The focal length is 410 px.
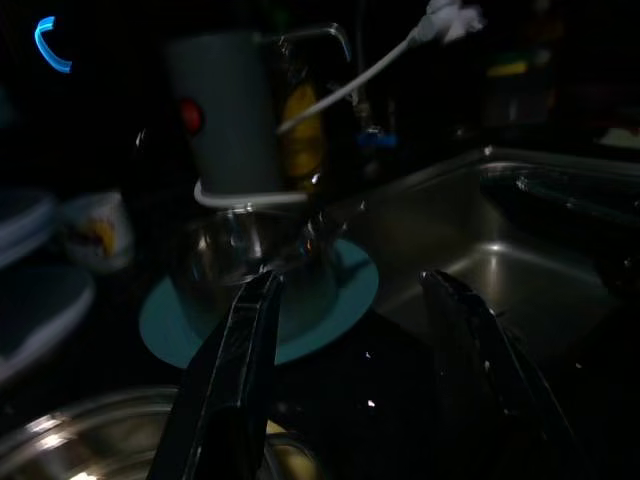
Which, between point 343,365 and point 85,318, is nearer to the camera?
point 343,365

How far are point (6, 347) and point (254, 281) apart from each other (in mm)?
364

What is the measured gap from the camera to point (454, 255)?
766 millimetres

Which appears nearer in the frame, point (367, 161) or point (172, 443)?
point (172, 443)

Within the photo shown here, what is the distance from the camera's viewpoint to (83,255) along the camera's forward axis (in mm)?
474

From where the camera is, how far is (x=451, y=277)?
101 mm

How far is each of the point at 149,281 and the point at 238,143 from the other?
0.198m

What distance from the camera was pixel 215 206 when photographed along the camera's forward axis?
520 mm

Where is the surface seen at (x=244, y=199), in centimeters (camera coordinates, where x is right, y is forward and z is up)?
(-10.3, 51.9, 4.9)

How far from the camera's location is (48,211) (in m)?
0.374

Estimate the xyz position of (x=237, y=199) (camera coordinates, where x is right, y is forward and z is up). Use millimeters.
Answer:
(-112, 521, 49)

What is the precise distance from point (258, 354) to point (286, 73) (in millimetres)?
580

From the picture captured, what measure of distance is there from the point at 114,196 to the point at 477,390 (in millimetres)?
523

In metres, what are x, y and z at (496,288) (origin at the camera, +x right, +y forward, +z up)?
(0.300, 0.705, -0.089)

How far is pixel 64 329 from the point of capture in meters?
0.375

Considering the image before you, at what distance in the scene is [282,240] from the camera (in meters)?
0.388

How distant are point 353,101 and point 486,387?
25.47 inches

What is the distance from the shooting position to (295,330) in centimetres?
33.0

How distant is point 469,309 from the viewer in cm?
8.4

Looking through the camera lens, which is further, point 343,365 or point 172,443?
point 343,365

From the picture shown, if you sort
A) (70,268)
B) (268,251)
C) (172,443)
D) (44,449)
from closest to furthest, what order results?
(172,443), (44,449), (268,251), (70,268)

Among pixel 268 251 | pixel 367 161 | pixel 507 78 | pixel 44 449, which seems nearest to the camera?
pixel 44 449

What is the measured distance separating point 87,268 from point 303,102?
0.376m
